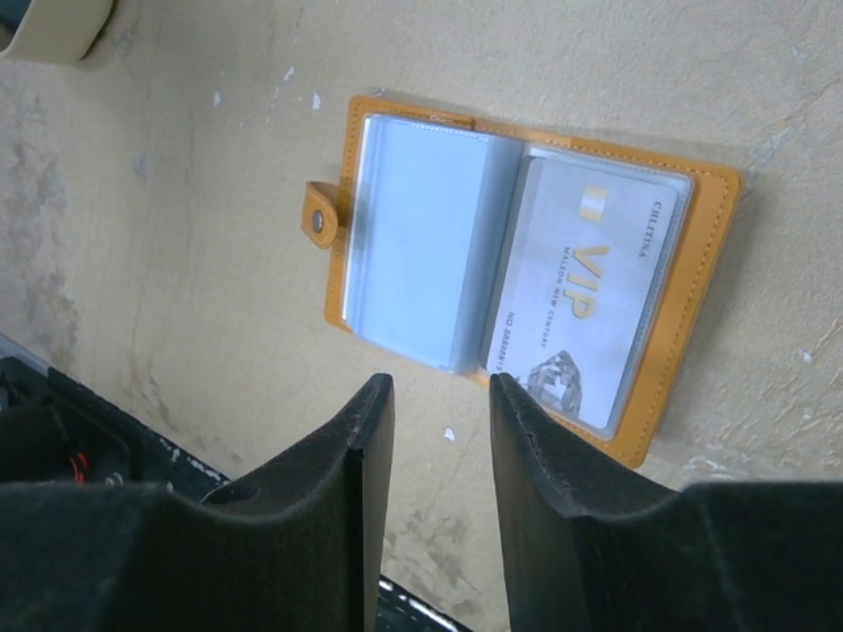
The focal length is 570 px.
With 4 centimeters more along my pointing direction, would I still be short of the card holder at x=523, y=240? (Y/N)
=> Y.
whats the distance to the oval tan dish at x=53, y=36 from the gripper fingers
=> 32.7 centimeters.
Is the card holder at x=523, y=240 leftward or rightward of the gripper?
=> Right.
